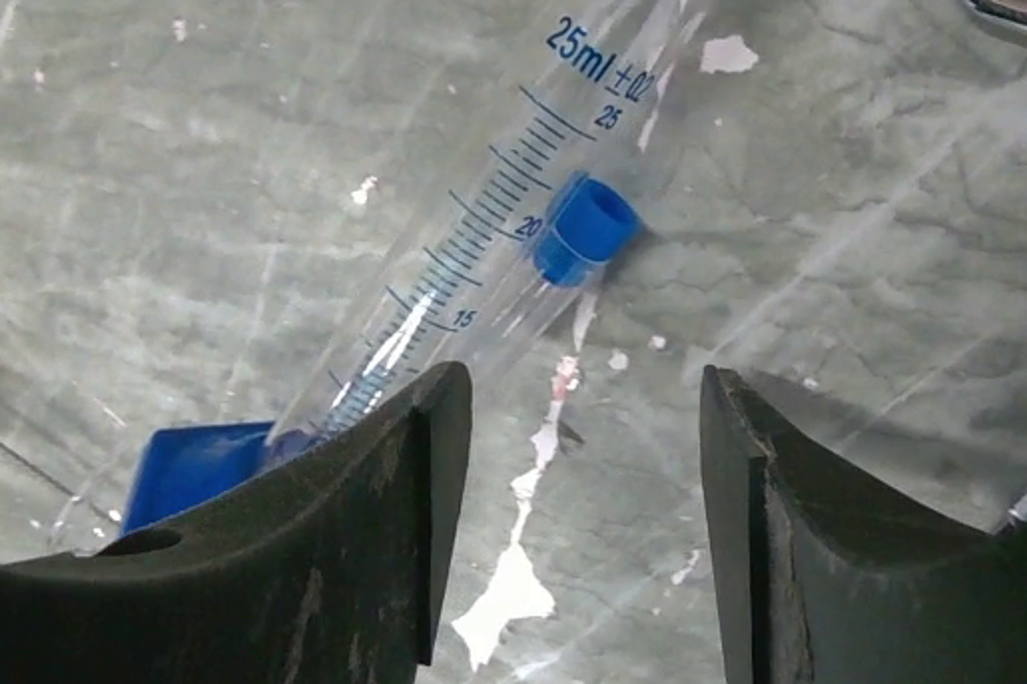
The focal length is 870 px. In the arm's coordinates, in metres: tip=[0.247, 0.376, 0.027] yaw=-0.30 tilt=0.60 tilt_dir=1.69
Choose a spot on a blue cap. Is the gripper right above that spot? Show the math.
Blue cap: pixel (587, 234)
Where the gripper would land: (613, 348)
Error right in the picture ≈ -0.002 m
Error up in the picture ≈ 0.026 m
Picture right, in the arm's axes = (cos(yaw), sin(yaw)) = (cos(-0.30), sin(-0.30)) = (0.955, -0.296)
Picture up, in the arm's axes = (-sin(yaw), cos(yaw)) = (0.296, 0.955)
Move = error right × picture right + error up × picture up = -0.002 × (0.955, -0.296) + 0.026 × (0.296, 0.955) = (0.006, 0.025) m
New position = tip + move = (0.247, 0.376) + (0.006, 0.025) = (0.253, 0.401) m
Length of the move = √(0.006² + 0.025²) = 0.026 m
Lined up (within 0.02 m)? 0.026 ≥ 0.02, so no
